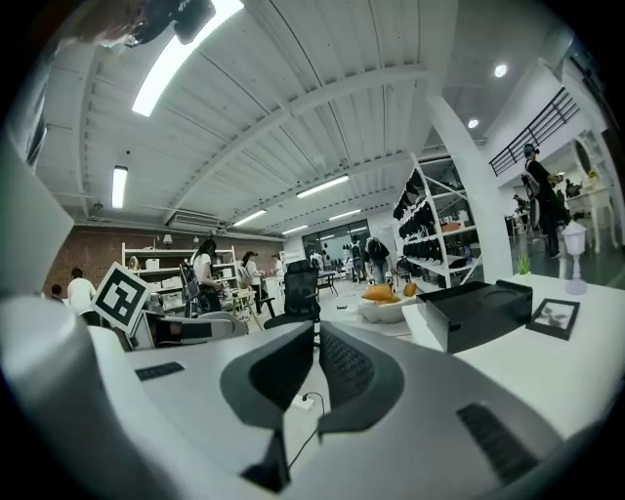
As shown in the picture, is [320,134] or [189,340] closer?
[189,340]

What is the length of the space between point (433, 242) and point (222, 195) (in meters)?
4.08

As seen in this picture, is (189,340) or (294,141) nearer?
(189,340)

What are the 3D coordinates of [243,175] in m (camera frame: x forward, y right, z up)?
(2.533, -1.417, 1.513)

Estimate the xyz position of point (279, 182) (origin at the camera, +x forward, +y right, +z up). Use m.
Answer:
(3.102, -0.814, 1.590)

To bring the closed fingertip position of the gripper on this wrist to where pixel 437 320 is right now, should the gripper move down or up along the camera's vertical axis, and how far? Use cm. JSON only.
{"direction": "down", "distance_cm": 10.7}

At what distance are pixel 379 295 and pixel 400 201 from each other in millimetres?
1686

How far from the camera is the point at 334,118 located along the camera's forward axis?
66.21 inches

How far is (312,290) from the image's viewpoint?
1823mm

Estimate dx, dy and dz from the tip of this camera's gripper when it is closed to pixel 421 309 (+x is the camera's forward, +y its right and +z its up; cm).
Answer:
(31.1, 36.6, -14.1)

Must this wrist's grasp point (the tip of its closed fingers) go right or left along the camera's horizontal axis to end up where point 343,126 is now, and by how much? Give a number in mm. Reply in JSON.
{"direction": "right", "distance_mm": 434}

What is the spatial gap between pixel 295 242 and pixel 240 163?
327.9cm

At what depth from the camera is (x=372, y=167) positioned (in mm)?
2843

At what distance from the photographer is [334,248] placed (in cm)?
492.9

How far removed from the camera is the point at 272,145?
2018mm

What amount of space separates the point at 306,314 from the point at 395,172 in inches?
158.42

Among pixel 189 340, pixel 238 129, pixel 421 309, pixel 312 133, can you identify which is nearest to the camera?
pixel 189 340

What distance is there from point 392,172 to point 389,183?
2.094 feet

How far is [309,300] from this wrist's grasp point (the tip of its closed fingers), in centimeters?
178.3

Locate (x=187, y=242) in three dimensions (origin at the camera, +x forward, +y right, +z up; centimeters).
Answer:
(373.0, -402.0, 29.3)

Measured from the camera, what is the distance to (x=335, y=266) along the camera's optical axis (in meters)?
4.92

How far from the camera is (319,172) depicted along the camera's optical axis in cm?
304.9

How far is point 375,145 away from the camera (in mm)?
2332

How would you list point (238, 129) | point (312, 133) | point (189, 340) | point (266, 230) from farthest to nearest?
point (266, 230)
point (312, 133)
point (238, 129)
point (189, 340)

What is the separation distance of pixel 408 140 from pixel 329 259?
393.9 centimetres

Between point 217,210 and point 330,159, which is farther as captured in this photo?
point 217,210

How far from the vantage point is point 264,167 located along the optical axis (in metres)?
2.48
